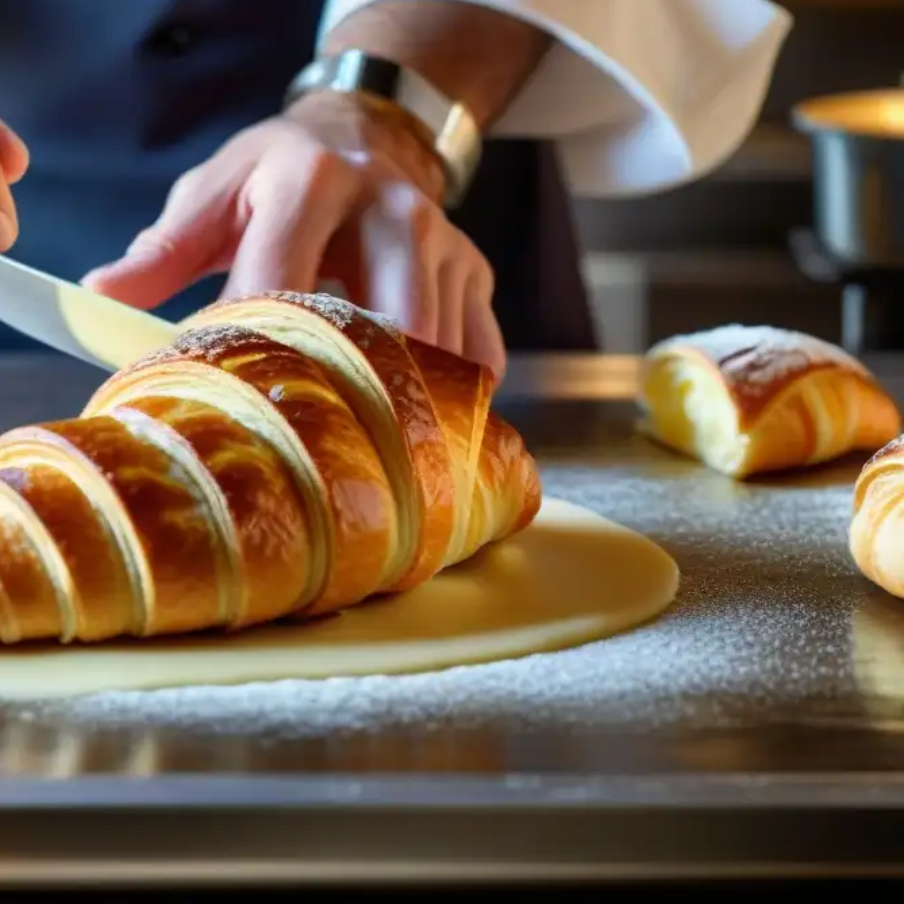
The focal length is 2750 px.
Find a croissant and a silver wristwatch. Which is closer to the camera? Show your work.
Croissant: pixel (218, 488), depth ~ 68.4 cm
Silver wristwatch: pixel (408, 100), depth ~ 91.6 cm
Comparison: 68.4 < 91.6
Closer to the camera: croissant
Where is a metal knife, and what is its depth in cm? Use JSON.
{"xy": [57, 311], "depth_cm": 82.1}
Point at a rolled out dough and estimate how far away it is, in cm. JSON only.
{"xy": [391, 634], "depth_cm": 70.2}
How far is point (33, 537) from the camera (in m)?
0.679
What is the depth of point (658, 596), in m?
0.730
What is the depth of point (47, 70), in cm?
99.8
